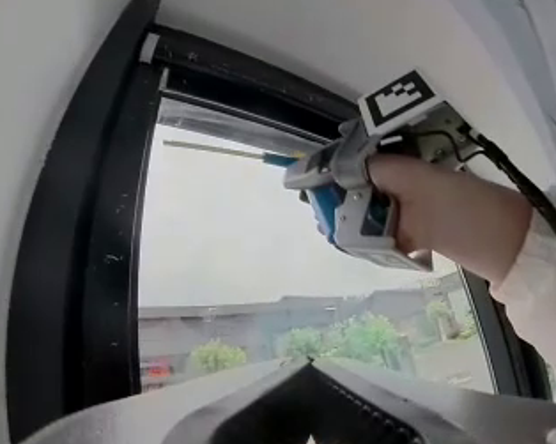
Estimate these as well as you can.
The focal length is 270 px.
(1) Tell me whether the point at (521, 149) is closer to the camera than the point at (408, 264).
1: No
2: Yes
Solution: 1
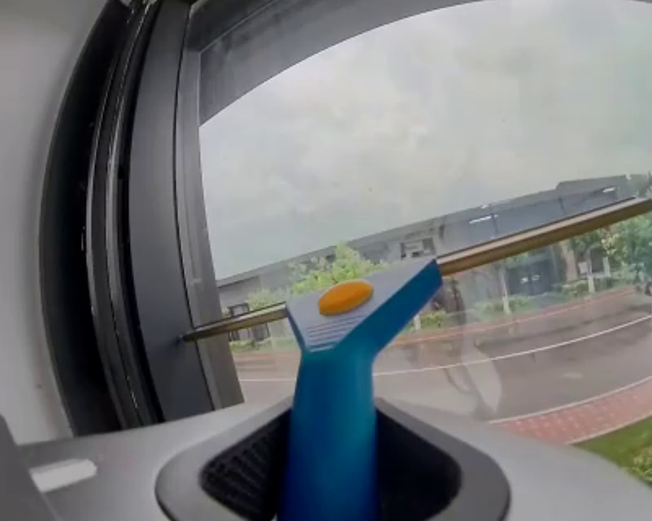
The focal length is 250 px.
(2) Tell me whether the point at (173, 196) is closer to the camera than the point at (136, 375).
1: No
2: Yes
Solution: 1
